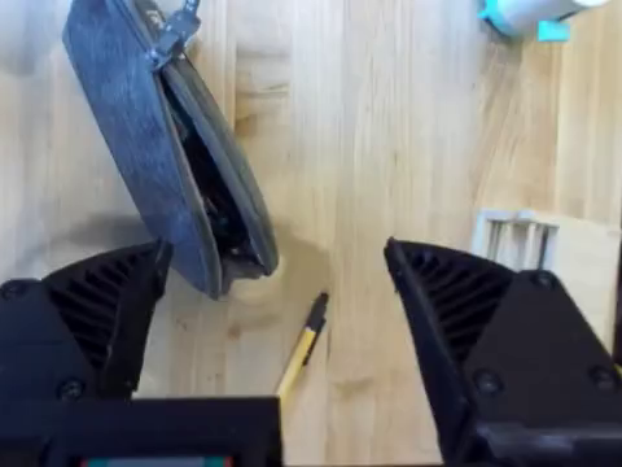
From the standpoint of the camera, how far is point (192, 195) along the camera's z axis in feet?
1.002

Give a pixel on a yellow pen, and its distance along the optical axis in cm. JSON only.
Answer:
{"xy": [303, 349], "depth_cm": 40.5}

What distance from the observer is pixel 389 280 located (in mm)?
437

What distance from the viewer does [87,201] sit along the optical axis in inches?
13.80

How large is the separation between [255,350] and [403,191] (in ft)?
0.633

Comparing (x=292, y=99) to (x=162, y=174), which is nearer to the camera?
(x=162, y=174)

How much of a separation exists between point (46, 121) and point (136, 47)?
11.7 centimetres

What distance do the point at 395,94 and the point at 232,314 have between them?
0.242 m

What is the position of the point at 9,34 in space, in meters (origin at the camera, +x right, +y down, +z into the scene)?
(-0.221, -0.146, 0.329)

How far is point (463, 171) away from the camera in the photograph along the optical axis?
1.499 feet

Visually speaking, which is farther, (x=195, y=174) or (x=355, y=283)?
(x=355, y=283)

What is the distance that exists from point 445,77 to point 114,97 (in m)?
0.295

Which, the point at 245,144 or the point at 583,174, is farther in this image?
the point at 583,174

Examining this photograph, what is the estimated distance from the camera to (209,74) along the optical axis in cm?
37.6

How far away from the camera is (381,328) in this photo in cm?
43.7

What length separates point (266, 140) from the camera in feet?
1.291

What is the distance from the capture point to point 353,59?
1.363 ft

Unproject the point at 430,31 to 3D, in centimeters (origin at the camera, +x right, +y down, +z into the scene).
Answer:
(10.9, -18.4, 43.9)
